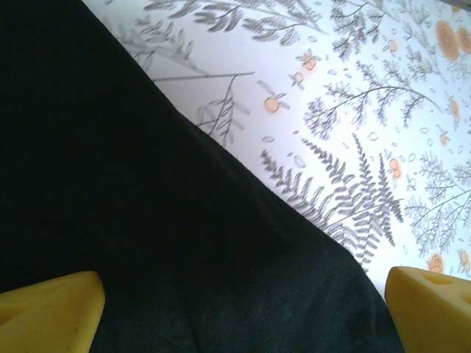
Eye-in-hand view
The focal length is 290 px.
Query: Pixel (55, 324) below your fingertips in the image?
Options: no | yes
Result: yes
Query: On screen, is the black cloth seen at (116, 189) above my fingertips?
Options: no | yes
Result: yes
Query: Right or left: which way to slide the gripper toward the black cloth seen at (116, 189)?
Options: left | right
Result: left
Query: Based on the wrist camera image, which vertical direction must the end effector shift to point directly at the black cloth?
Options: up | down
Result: up
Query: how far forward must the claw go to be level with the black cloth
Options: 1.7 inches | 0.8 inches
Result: 0.8 inches
